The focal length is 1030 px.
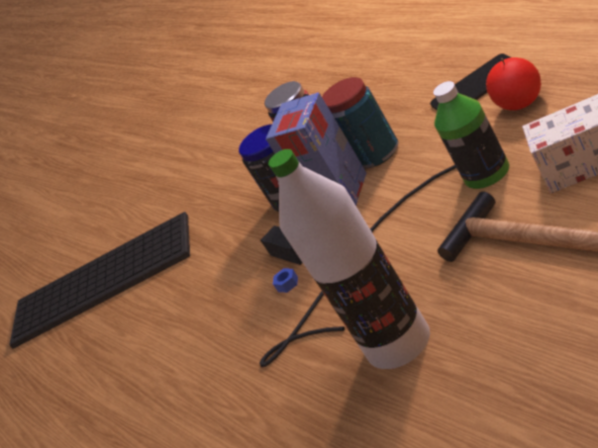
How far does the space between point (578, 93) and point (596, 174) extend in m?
0.207

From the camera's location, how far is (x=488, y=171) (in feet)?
4.750

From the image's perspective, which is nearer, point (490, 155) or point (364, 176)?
point (490, 155)

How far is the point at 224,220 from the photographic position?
175.6cm

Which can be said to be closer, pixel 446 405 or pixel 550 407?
pixel 550 407

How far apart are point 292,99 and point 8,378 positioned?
0.662 m

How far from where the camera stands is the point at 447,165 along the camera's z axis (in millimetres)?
1552

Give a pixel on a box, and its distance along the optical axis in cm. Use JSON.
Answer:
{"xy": [317, 142], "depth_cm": 152.1}

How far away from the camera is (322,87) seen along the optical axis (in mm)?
1951

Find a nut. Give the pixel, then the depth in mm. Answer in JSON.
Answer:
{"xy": [285, 280], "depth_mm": 1501}

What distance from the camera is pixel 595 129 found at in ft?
4.340

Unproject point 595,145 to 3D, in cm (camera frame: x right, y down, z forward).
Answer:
(38.2, -10.1, 133.8)

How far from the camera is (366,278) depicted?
120.0 cm

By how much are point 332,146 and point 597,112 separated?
40.2 centimetres

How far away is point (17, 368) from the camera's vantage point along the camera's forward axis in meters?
1.722

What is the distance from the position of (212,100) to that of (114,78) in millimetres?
492

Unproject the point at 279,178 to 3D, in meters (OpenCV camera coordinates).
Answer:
(-0.022, -0.051, 1.152)

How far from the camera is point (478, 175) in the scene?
145.2cm

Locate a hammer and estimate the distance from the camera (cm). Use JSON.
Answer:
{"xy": [541, 234], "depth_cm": 129.5}
